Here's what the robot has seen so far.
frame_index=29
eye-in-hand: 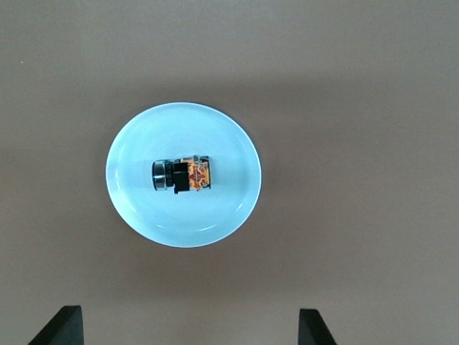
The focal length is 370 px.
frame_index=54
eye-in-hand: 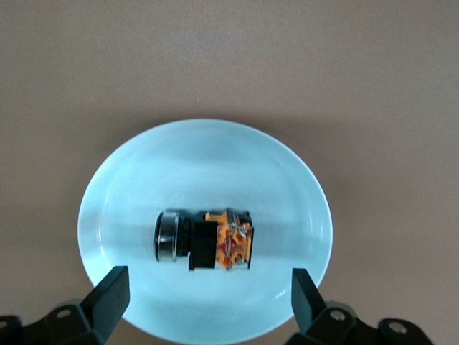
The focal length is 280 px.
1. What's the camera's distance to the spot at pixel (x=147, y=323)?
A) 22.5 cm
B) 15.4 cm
A)
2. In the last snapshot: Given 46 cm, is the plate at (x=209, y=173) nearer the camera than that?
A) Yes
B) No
A)
